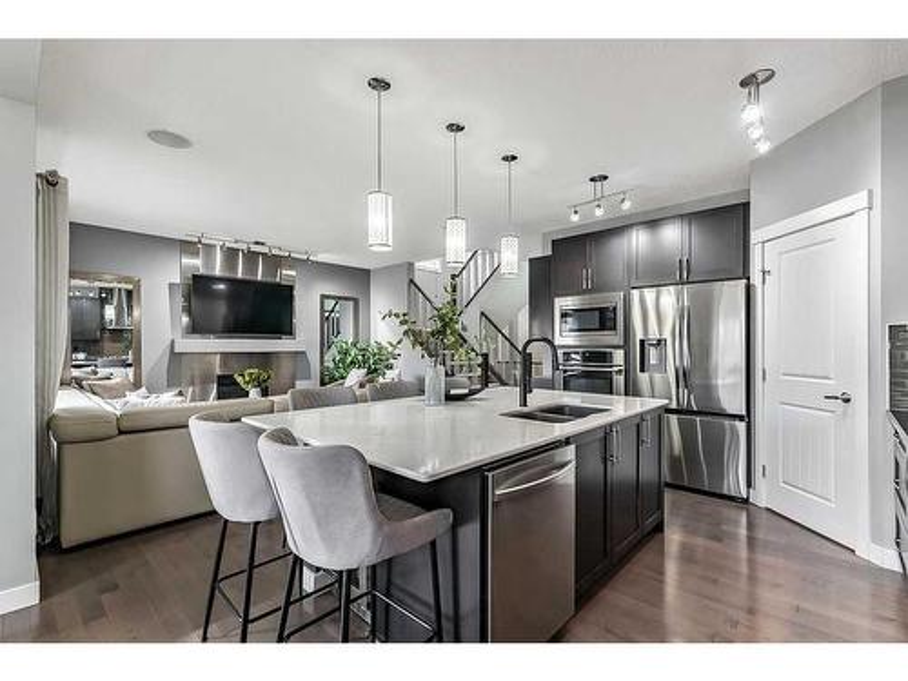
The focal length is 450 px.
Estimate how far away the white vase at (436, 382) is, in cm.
283.8
